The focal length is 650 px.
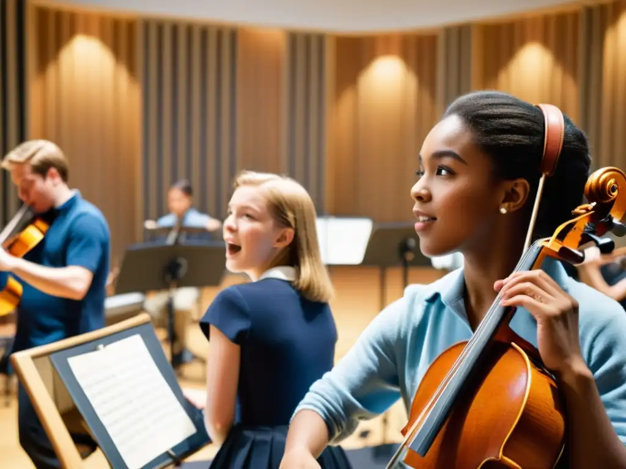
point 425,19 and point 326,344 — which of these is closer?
point 326,344

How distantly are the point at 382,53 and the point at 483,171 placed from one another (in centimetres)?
867

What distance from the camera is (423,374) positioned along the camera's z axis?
101 centimetres

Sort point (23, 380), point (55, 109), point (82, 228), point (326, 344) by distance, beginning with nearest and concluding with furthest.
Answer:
point (23, 380) < point (326, 344) < point (82, 228) < point (55, 109)

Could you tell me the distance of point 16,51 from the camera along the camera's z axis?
21.9 ft

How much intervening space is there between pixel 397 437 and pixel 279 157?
229 inches

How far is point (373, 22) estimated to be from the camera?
862cm

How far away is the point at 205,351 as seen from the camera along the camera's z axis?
5.71 meters

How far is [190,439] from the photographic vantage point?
1.46 m

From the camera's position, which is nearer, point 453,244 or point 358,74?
point 453,244

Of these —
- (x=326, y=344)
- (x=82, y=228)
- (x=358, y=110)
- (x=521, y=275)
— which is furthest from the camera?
(x=358, y=110)

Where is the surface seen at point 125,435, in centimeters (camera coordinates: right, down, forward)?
(-38, 40, 130)

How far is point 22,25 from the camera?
673cm

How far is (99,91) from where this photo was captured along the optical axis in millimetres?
7918

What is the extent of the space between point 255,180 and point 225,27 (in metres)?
7.30

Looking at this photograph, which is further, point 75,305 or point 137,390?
point 75,305

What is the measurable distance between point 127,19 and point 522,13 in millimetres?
4862

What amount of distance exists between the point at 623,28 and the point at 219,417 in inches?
281

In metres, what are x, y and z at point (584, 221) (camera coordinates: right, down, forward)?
(0.37, -0.02, 0.88)

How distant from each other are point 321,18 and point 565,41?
3.02 m

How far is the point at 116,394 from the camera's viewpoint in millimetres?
1329

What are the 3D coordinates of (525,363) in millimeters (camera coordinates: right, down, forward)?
(265, 160, 810)

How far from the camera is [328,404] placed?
40.6 inches
